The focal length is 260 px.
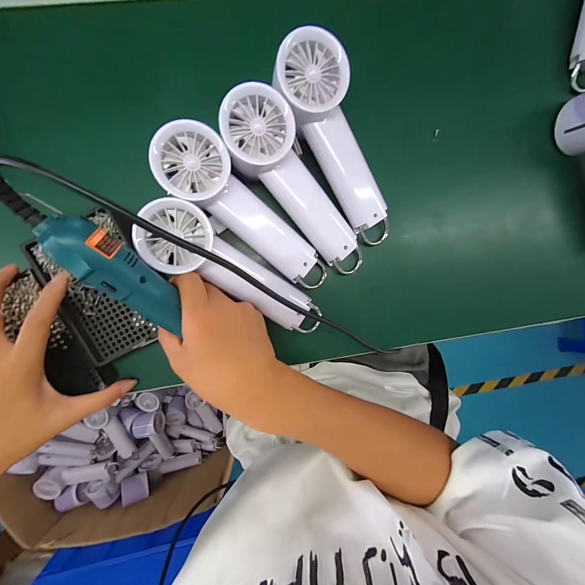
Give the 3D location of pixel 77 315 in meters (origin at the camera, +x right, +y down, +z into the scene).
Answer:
(-0.217, 0.023, 0.263)

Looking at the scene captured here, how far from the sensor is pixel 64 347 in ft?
0.864

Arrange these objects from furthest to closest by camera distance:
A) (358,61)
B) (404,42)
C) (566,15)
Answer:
(358,61) > (404,42) > (566,15)

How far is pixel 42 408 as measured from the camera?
232 mm

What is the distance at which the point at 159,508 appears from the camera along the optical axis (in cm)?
66.8

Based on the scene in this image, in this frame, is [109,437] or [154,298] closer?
[154,298]

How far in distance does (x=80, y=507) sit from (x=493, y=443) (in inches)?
38.17

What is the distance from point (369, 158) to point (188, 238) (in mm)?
404

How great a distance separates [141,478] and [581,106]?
3.582ft

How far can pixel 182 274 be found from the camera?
22.2 cm

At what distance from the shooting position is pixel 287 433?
22.1cm

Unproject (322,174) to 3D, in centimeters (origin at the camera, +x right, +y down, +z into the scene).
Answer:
(3.1, -12.2, 27.0)

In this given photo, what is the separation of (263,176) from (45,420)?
0.295m

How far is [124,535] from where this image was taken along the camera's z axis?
0.615 meters

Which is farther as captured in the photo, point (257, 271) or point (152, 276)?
point (257, 271)

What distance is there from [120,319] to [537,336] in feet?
5.129

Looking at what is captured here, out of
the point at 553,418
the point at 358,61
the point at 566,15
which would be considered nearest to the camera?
the point at 566,15

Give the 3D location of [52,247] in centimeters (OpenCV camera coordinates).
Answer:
(-15.0, -2.8, 16.4)

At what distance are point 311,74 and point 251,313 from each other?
0.212m

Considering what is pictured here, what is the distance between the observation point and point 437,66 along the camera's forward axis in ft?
1.264

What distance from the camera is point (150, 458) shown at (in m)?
0.785

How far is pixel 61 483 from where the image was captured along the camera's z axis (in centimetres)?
66.5

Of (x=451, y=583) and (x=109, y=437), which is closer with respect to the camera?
(x=451, y=583)
